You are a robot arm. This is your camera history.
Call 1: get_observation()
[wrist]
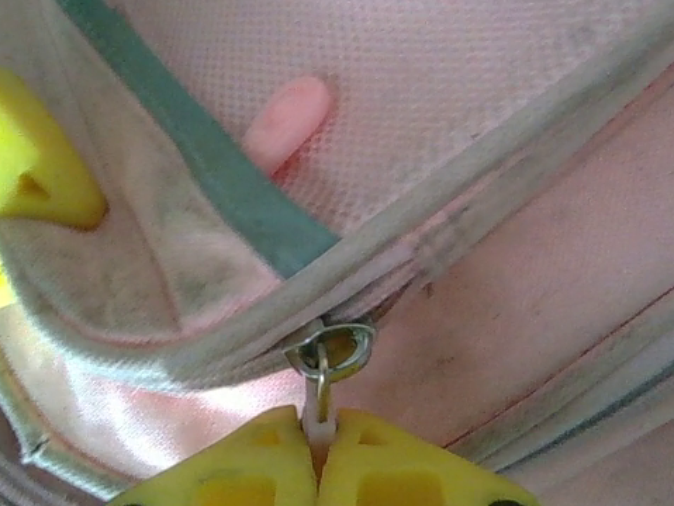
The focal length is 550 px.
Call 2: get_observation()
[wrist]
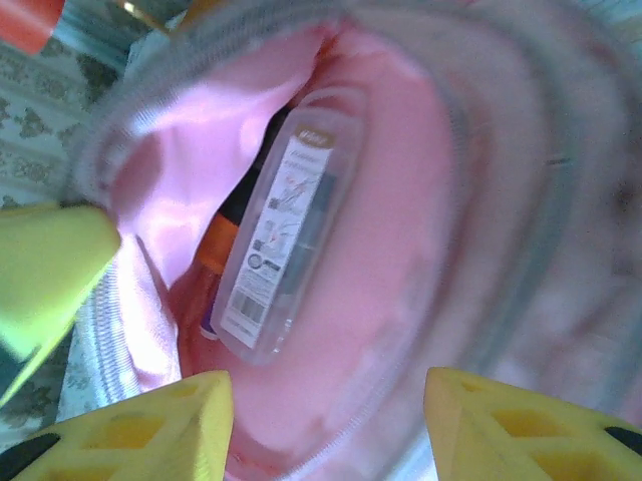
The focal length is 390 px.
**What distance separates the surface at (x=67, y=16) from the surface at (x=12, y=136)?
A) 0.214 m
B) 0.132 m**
A

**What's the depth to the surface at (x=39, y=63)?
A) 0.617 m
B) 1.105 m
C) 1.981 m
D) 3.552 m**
A

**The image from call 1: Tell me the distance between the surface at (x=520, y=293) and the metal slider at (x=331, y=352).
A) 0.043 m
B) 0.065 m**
A

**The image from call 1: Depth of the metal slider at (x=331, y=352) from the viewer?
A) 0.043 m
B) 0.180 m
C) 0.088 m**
C

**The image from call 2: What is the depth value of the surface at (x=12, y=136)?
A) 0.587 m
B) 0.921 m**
A

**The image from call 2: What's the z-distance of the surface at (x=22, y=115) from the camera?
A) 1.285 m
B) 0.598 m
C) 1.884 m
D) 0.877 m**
B

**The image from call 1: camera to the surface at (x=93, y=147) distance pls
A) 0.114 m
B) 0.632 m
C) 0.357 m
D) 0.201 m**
A

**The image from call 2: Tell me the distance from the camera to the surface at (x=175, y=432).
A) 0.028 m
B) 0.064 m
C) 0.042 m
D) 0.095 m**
B

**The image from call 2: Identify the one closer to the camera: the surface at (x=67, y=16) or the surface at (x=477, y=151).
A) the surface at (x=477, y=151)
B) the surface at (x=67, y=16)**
A

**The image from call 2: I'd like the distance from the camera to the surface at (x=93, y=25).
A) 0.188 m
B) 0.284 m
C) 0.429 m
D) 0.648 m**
D

